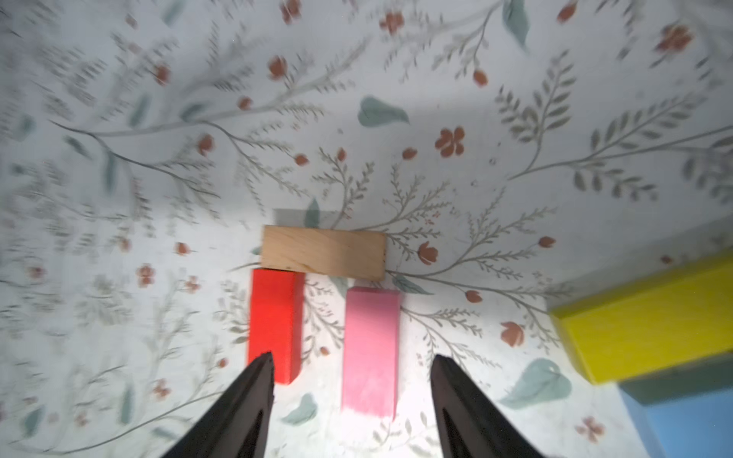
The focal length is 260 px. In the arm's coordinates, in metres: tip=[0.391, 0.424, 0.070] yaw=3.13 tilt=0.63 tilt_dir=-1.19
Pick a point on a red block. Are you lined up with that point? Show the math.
Red block: at (276, 301)
Spot straight below the gripper: (377, 338)
Error right in the image ≈ -0.060 m
Error up in the image ≈ 0.014 m
Image right, in the arm's axes = (cos(yaw), sin(yaw)) = (cos(3.13), sin(3.13)) = (-1.000, 0.012)
Image up, in the arm's axes = (-sin(yaw), cos(yaw)) = (-0.012, -1.000)
Move = error right × image right + error up × image up = -0.060 × (-1.000, 0.012) + 0.014 × (-0.012, -1.000) = (0.060, -0.015) m
Target = tip + move = (0.391, 0.424) + (0.060, -0.015) = (0.451, 0.409) m
Distance to move = √(0.060² + (-0.015)²) = 0.062 m
Lined up (within 0.02 m)? 0.062 ≥ 0.02, so no
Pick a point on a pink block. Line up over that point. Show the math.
Pink block: at (372, 306)
Spot straight below the gripper: (377, 338)
Error right in the image ≈ -0.003 m
Error up in the image ≈ 0.015 m
Image right, in the arm's axes = (cos(yaw), sin(yaw)) = (cos(3.13), sin(3.13)) = (-1.000, 0.012)
Image up, in the arm's axes = (-sin(yaw), cos(yaw)) = (-0.012, -1.000)
Move = error right × image right + error up × image up = -0.003 × (-1.000, 0.012) + 0.015 × (-0.012, -1.000) = (0.003, -0.015) m
Target = tip + move = (0.391, 0.424) + (0.003, -0.015) = (0.394, 0.409) m
Distance to move = √(0.003² + (-0.015)²) = 0.015 m
Lined up before the move (within 0.02 m)? 0.015 < 0.02, so yes
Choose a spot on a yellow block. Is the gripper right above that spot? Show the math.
Yellow block: at (657, 323)
Spot straight below the gripper: (377, 338)
Error right in the image ≈ 0.118 m
Error up in the image ≈ 0.015 m
Image right, in the arm's axes = (cos(yaw), sin(yaw)) = (cos(3.13), sin(3.13)) = (-1.000, 0.012)
Image up, in the arm's axes = (-sin(yaw), cos(yaw)) = (-0.012, -1.000)
Move = error right × image right + error up × image up = 0.118 × (-1.000, 0.012) + 0.015 × (-0.012, -1.000) = (-0.118, -0.014) m
Target = tip + move = (0.391, 0.424) + (-0.118, -0.014) = (0.273, 0.410) m
Distance to move = √((-0.118)² + (-0.014)²) = 0.119 m
Lined up (within 0.02 m)? 0.119 ≥ 0.02, so no
